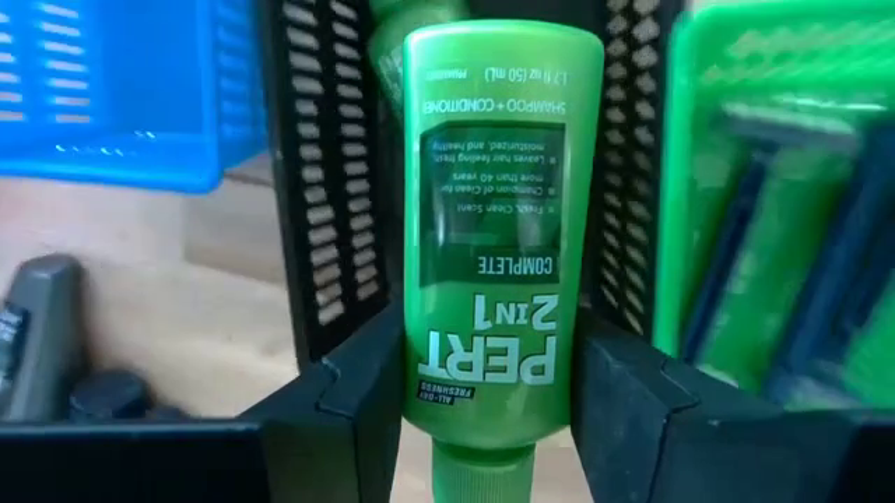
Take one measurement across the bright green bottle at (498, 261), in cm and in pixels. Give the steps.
Actual span: about 3.2 cm
Opposite edges: (404, 261), (581, 261)
Span in pixels = 581 - 404 = 177 px
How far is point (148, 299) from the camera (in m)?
0.22
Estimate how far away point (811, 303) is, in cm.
14.9
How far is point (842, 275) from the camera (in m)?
0.15
